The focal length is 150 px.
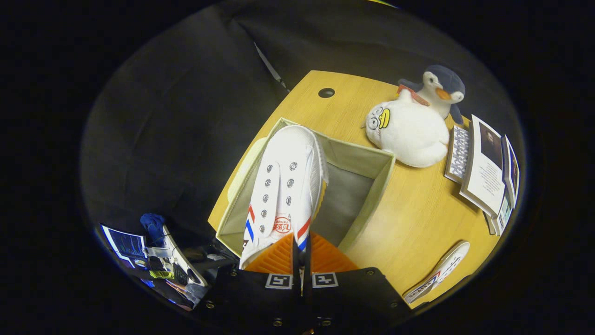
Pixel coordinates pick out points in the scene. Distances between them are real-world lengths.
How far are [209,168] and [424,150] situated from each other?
101.5cm

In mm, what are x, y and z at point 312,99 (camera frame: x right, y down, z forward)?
(35, -302, 481)

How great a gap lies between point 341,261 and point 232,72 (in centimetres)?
92.5

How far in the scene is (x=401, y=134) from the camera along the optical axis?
0.794 ft

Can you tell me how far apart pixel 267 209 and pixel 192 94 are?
78.4 cm

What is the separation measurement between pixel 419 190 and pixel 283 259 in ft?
1.14

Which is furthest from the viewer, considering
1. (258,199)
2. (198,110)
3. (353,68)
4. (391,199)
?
(198,110)

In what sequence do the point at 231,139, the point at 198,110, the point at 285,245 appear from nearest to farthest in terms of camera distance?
the point at 285,245
the point at 198,110
the point at 231,139

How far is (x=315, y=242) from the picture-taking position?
11.4cm

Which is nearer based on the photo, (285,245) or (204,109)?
(285,245)

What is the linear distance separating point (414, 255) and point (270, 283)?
364 millimetres

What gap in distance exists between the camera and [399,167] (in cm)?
31.5

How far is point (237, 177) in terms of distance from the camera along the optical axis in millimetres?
481

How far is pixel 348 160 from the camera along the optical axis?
0.895ft

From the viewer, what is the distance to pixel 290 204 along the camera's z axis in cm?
13.1

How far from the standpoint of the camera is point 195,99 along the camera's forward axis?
20.74 inches

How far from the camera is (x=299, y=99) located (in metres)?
0.50

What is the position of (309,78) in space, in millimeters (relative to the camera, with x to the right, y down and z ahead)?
(31, -469, 535)

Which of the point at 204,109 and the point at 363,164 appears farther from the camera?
the point at 204,109

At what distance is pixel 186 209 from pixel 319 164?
1083mm

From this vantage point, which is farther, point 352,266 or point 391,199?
point 391,199

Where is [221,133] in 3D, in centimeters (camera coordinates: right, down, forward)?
(-47.5, -26.7, 77.6)

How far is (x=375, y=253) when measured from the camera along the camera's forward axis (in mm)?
272
